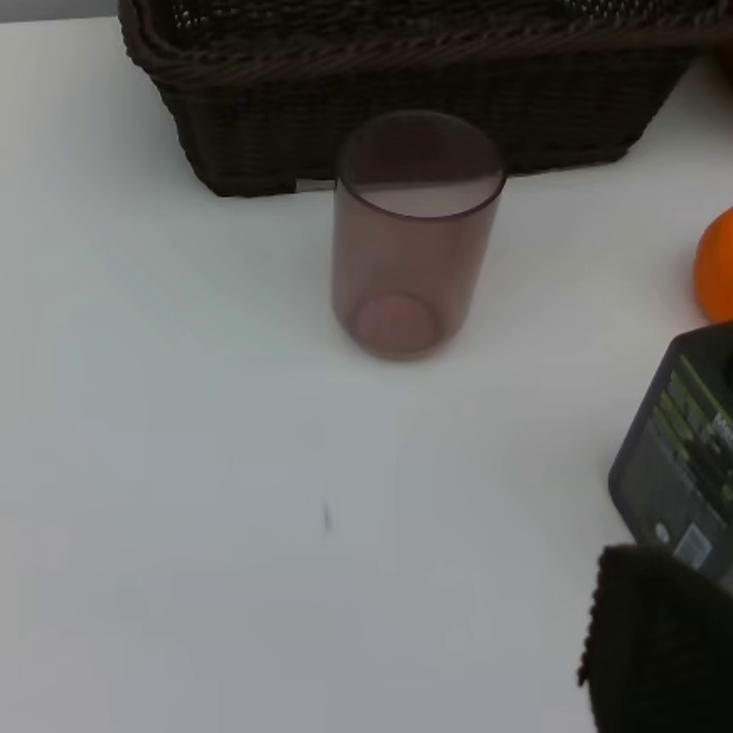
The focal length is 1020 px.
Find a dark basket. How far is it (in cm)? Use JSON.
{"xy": [235, 110], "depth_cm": 49.7}
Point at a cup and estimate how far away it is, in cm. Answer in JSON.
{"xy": [415, 236], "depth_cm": 40.8}
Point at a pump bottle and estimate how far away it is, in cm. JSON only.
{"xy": [698, 472], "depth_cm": 36.2}
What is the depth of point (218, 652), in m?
0.392
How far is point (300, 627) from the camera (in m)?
0.397
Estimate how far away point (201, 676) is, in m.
0.385
